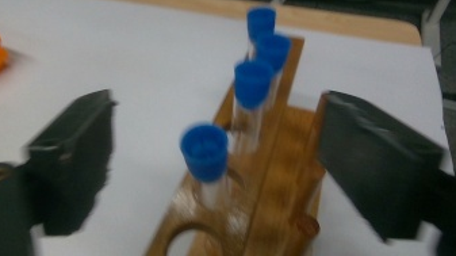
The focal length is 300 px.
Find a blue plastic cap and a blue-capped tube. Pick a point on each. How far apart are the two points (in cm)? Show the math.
Blue plastic cap: at (274, 44), depth: about 14.3 cm
Blue-capped tube: at (253, 71), depth: about 12.8 cm
Offset across the image: about 2.0 cm
Depth offset = 14.3 - 12.8 = 1.5 cm
Total distance = sqrt(offset across the image^2 + depth offset^2) = sqrt(2.0^2 + 1.5^2) = 2.5 cm
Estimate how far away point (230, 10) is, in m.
0.475
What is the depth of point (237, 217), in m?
0.121
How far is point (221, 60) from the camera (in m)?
0.343
